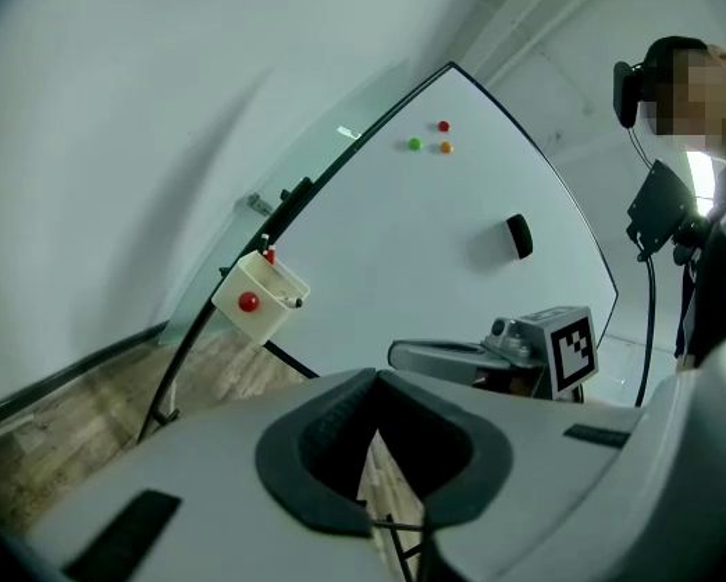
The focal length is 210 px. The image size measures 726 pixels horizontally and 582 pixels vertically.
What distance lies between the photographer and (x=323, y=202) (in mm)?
383

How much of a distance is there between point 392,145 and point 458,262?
0.293 meters

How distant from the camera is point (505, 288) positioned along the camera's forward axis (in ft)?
1.475

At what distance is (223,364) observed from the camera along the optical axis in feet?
3.943

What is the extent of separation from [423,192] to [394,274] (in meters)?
0.186

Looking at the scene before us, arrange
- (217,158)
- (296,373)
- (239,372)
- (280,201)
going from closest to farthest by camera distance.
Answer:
(217,158), (280,201), (239,372), (296,373)

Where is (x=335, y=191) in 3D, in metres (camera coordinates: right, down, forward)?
(-0.055, -0.195, 0.383)

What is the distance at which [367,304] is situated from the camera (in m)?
0.421

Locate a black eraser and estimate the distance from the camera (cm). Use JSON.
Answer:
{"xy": [519, 237], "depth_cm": 40.4}

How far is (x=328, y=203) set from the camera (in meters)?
0.385

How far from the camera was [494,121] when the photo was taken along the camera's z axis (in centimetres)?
38.5

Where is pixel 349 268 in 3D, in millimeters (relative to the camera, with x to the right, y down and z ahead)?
(-26, -45, 406)

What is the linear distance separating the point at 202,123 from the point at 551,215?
1003 millimetres

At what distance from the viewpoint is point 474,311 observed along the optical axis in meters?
0.448

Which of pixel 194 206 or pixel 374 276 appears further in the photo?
pixel 194 206

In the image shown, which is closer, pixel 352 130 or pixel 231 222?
pixel 231 222

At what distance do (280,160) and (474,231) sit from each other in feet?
3.135

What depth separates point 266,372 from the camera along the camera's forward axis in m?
1.474
